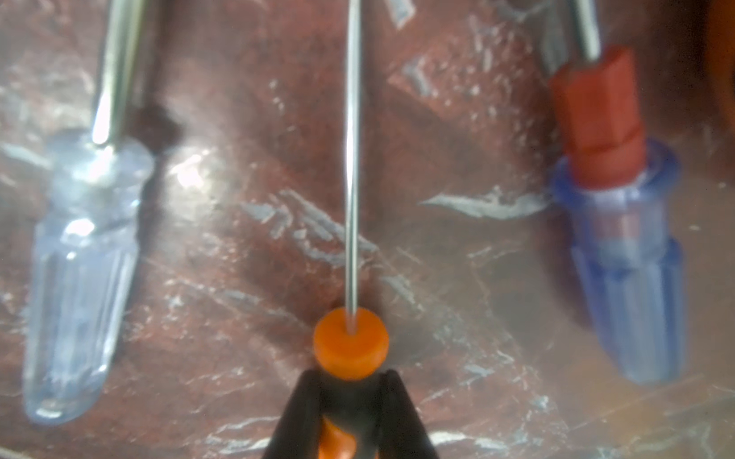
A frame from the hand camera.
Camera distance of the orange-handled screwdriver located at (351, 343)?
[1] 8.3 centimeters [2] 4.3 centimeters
[1]
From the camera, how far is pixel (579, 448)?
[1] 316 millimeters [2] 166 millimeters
[2]
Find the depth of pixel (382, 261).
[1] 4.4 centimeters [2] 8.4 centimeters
[2]
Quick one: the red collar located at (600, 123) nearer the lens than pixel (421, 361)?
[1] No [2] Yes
[2]
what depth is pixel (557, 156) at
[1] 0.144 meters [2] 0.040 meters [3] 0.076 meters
[3]
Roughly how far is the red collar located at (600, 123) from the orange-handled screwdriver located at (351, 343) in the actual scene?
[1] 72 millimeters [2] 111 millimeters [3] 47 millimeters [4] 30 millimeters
[1]
